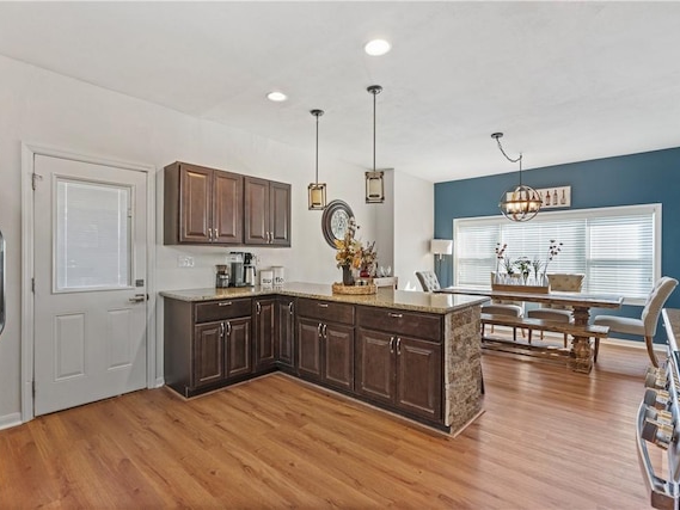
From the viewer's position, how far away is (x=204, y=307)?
3.31 meters

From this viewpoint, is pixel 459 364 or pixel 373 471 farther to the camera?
pixel 459 364

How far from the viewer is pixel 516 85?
3164mm

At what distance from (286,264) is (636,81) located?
395cm

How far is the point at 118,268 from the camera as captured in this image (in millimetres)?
3325

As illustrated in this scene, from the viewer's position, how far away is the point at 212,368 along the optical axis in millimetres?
3367

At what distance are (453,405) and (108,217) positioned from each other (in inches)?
129

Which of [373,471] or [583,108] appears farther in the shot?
[583,108]

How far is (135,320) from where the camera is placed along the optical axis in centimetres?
342

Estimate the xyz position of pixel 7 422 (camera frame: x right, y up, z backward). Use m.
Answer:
(-2.47, -1.25, -2.70)

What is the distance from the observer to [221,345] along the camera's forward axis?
136 inches

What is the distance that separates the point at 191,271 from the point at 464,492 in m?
3.11

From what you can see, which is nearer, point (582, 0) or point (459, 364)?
point (582, 0)

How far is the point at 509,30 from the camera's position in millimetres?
2390

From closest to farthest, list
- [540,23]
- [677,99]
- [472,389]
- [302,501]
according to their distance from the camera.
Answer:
[302,501] < [540,23] < [472,389] < [677,99]

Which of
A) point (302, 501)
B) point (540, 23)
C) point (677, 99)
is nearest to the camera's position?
point (302, 501)

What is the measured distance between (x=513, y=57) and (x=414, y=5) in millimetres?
1028

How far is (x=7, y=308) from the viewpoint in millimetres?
2725

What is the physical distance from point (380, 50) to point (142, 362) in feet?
11.2

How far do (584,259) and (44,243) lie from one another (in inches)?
269

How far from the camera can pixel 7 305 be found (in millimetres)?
2725

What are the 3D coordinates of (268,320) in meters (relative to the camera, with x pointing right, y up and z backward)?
(-0.75, -0.69, -3.83)

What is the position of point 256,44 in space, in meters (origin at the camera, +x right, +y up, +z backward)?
(-0.58, 1.47, -2.55)
